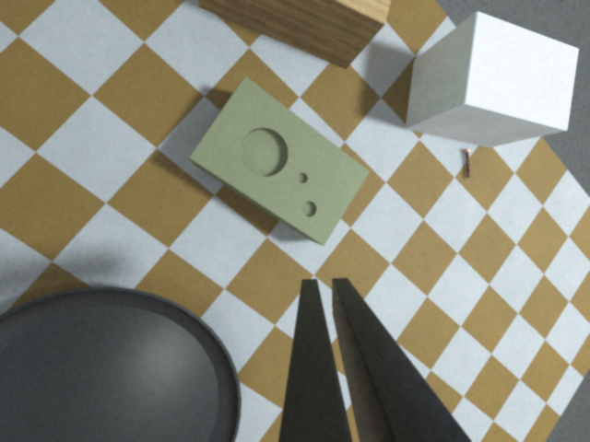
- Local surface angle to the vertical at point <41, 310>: 58 degrees
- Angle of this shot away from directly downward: 14 degrees
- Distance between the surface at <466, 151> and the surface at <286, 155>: 8 in
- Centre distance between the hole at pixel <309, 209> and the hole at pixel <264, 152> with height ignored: 2 in
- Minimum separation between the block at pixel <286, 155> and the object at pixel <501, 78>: 3 in
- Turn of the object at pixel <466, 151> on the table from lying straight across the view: 84 degrees
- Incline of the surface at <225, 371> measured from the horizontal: 33 degrees
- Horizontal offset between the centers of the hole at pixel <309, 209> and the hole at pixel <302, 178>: 1 in
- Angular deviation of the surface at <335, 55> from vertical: 0 degrees
